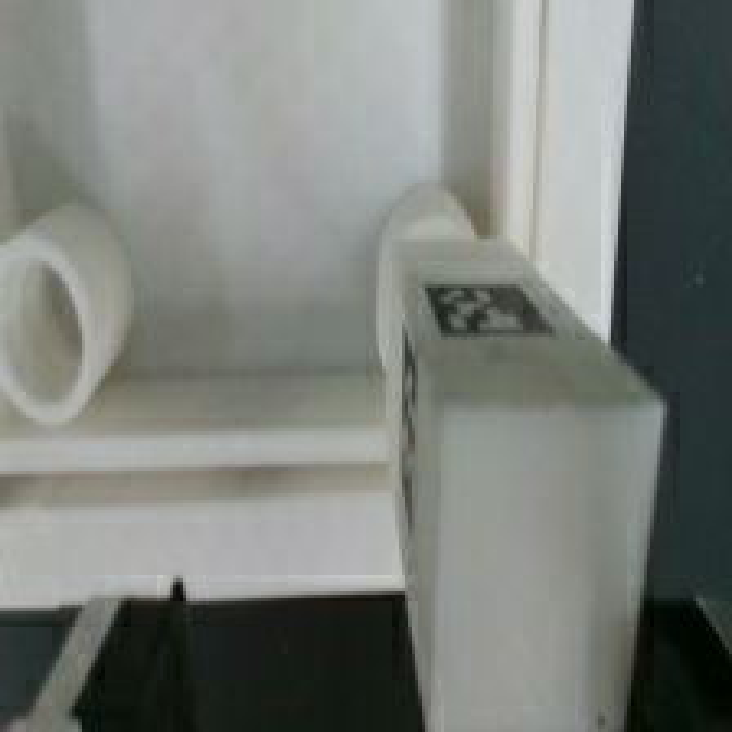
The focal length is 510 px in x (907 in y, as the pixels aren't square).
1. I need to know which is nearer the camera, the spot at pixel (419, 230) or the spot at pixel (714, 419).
spot at pixel (419, 230)
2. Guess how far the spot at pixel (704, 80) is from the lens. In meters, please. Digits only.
0.158
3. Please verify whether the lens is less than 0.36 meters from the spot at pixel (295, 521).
yes
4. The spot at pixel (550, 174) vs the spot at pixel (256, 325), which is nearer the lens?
spot at pixel (550, 174)
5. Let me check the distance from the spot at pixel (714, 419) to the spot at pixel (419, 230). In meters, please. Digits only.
0.119
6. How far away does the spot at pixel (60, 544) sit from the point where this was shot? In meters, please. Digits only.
0.166
